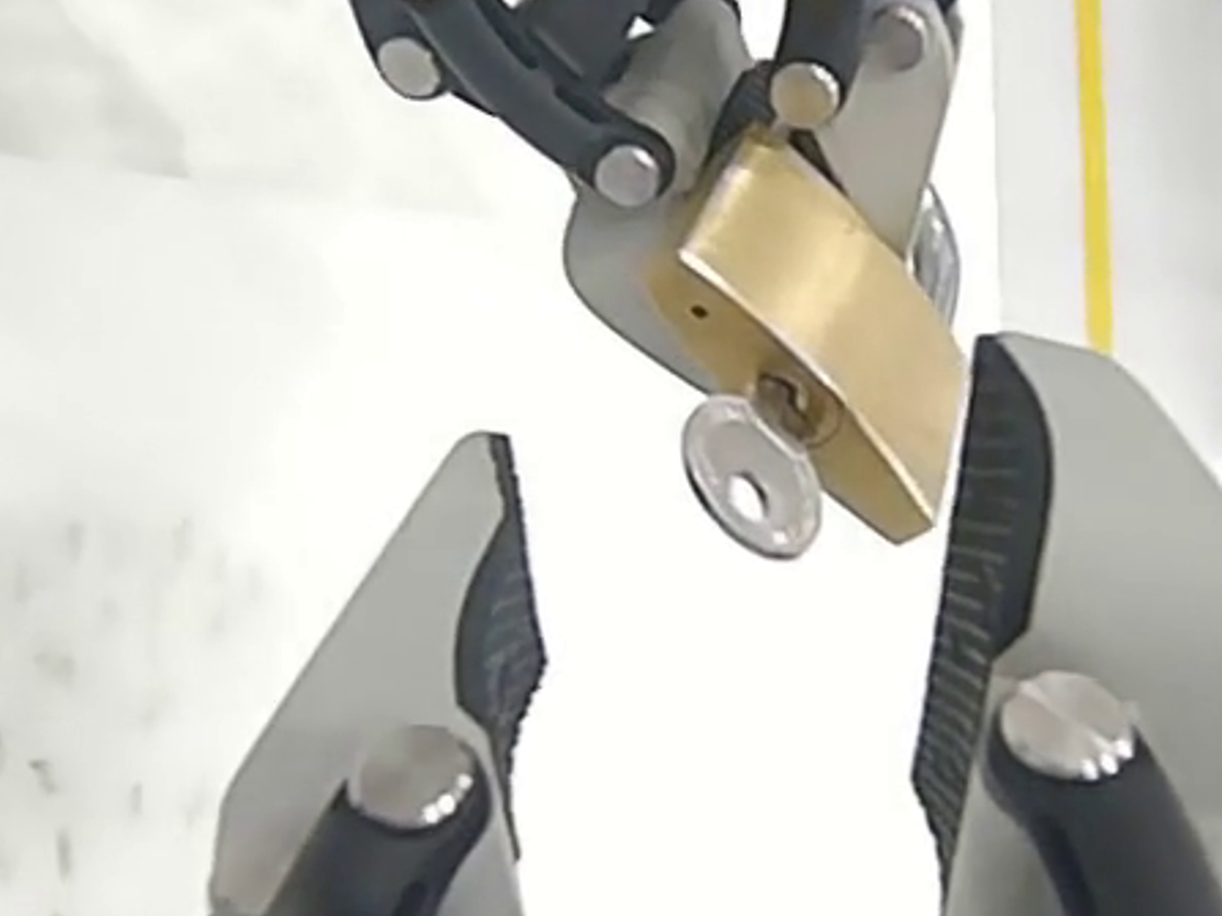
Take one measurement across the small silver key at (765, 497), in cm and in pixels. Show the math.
Physical span: about 2.0 cm
Edges: (686, 418), (811, 544)
Span in the image = sqrt((811 - 686)^2 + (544 - 418)^2) = 177 px
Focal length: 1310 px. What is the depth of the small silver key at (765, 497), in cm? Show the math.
Depth = focal length * physical span / span in the image = 1310 * 2.0 / 177 = 14.8 cm
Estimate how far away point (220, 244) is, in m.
0.271
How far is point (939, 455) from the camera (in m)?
0.158
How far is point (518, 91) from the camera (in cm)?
14.8
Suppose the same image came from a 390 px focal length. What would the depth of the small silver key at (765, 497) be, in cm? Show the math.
Depth = focal length * physical span / span in the image = 390 * 2.0 / 177 = 4.4 cm
